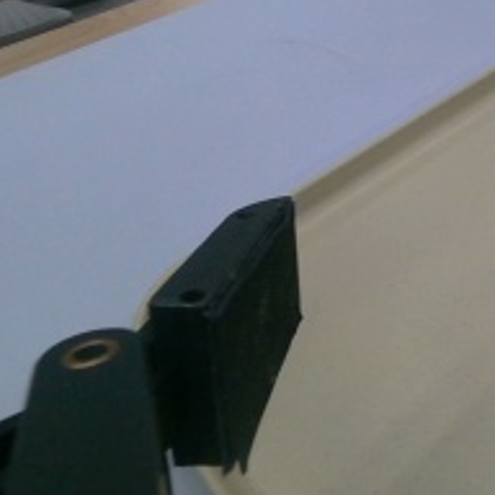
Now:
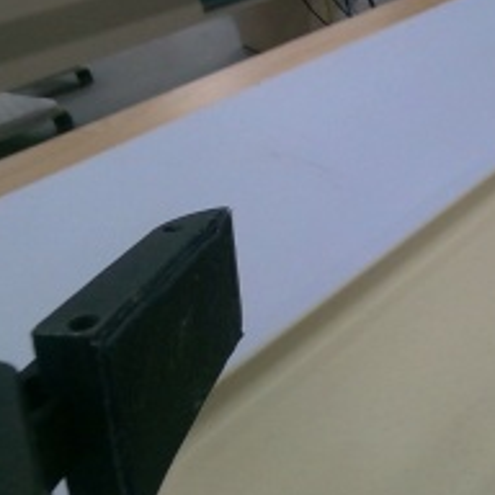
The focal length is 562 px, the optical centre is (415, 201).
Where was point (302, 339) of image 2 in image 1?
[308, 207]
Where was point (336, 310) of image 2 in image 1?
[342, 183]
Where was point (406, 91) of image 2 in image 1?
out of view
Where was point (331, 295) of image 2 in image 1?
[337, 168]
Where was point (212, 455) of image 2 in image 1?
hidden
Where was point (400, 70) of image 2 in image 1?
out of view
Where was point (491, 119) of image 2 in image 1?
out of view
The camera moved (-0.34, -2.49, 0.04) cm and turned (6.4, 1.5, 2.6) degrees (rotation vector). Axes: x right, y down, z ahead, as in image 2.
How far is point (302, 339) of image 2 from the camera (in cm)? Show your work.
In image 1: (308, 207)
Lens distortion: small
Corrected for the turn = (308, 207) rotated by (-6.4, -1.5, -2.6) degrees = (294, 276)
Parallax in y = 276 - 339 = -63 px
Pixels from centre = 276 - 201 = 75 px
Depth = (focal length * move down - pixels from centre * move ahead) / parallax = (562 * (-2.49) - 75 * 0.04) / (-63) = (-1399.38 - 3) / (-63) = -1402.38 / (-63) = 22.3 cm
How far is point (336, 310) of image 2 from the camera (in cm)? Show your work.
In image 1: (342, 183)
Lens distortion: small
Corrected for the turn = (342, 183) rotated by (-6.4, -1.5, -2.6) degrees = (327, 250)
Parallax in y = 250 - 310 = -60 px
Pixels from centre = 250 - 201 = 49 px
Depth = (focal length * move down - pixels from centre * move ahead) / parallax = (562 * (-2.49) - 49 * 0.04) / (-60) = (-1399.38 - 1.96) / (-60) = -1401.34 / (-60) = 23.4 cm
